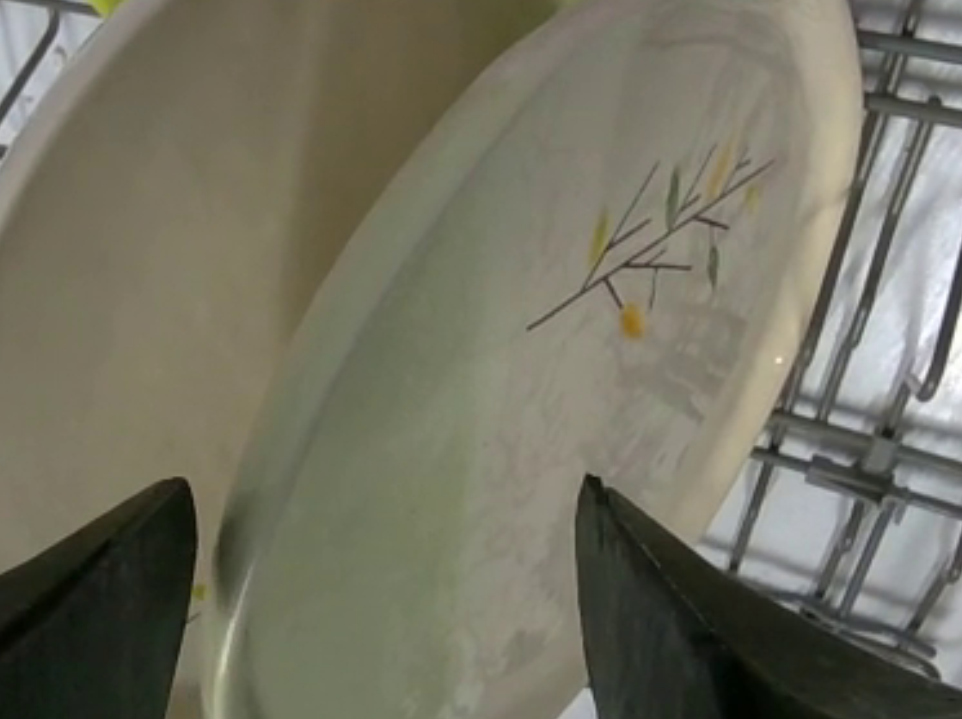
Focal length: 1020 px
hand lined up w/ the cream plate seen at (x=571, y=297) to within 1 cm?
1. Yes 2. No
2. No
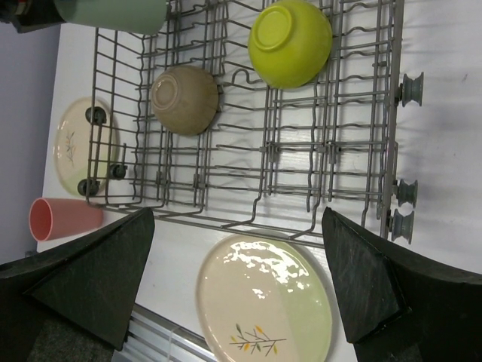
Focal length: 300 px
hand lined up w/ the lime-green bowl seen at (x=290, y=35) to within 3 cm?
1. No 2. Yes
1. No
